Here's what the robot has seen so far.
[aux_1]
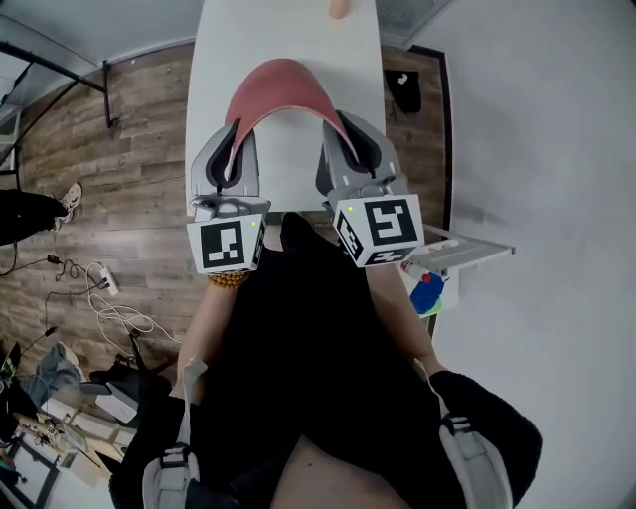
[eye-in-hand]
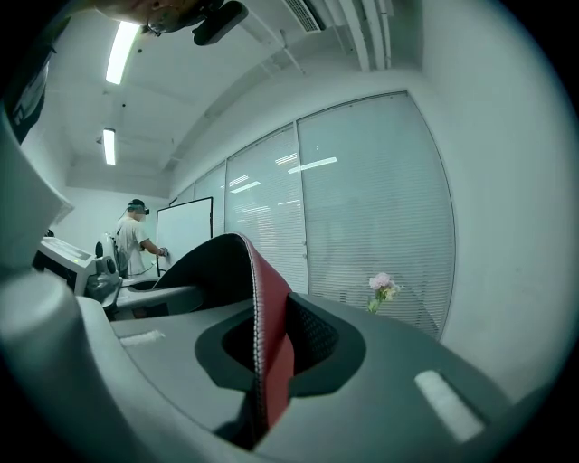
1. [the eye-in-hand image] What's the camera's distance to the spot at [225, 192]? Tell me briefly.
Estimated at 169.3 cm.
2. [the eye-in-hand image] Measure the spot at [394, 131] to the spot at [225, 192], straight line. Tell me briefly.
Close to 189.6 cm.
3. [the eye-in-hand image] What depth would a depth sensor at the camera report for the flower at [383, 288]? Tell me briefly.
About 45.2 cm from the camera.
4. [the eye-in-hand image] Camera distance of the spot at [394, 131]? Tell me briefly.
72.2 cm from the camera.
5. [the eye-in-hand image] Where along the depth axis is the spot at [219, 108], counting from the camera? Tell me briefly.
Close to 178.3 cm.
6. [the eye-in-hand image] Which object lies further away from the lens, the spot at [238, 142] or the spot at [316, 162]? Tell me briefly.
Farther: the spot at [238, 142]
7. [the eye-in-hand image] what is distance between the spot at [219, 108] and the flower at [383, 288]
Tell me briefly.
About 312.0 cm, straight-line.
